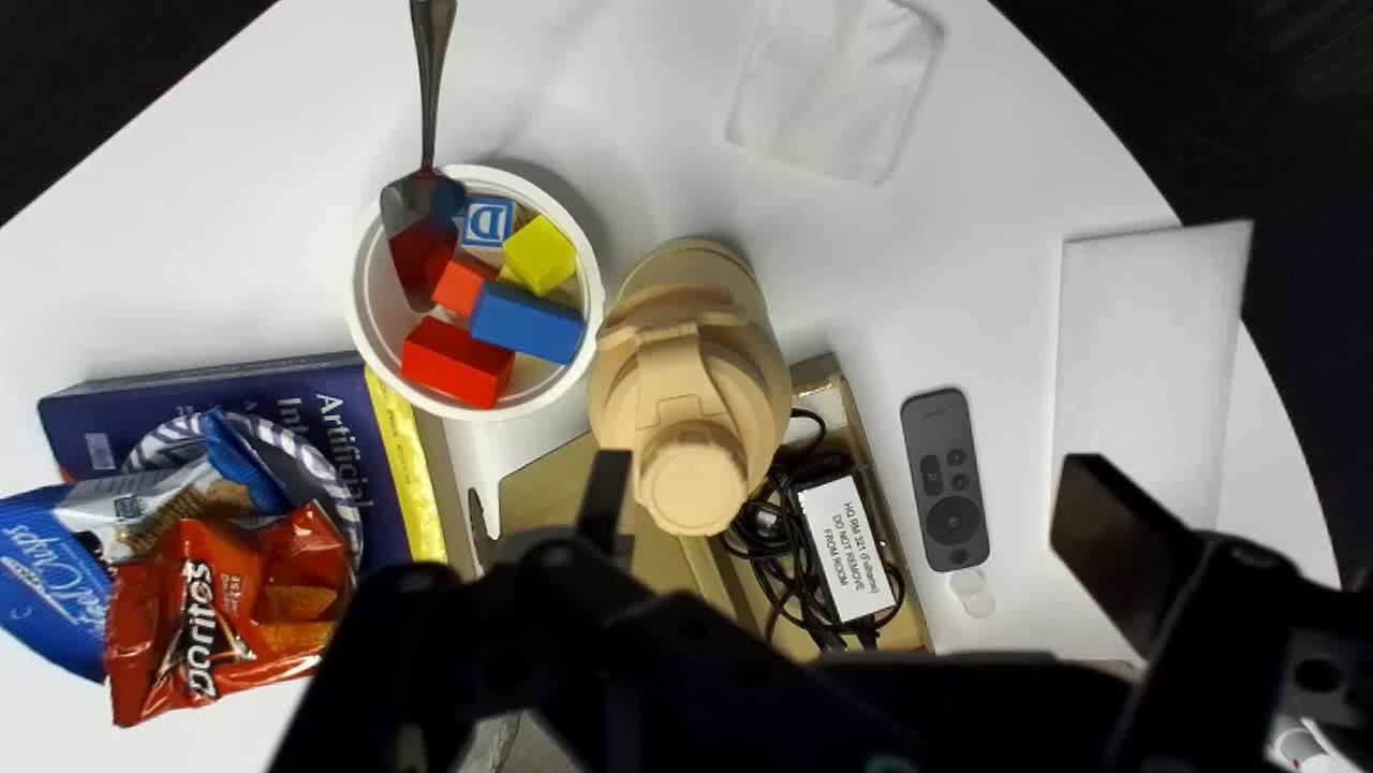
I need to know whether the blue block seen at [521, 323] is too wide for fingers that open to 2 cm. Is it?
yes
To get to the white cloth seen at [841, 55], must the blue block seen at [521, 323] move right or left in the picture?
right
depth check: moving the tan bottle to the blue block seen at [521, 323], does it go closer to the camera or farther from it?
farther
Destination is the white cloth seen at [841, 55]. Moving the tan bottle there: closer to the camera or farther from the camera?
farther
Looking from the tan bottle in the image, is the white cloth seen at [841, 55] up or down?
up
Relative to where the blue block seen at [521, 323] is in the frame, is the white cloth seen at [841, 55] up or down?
up
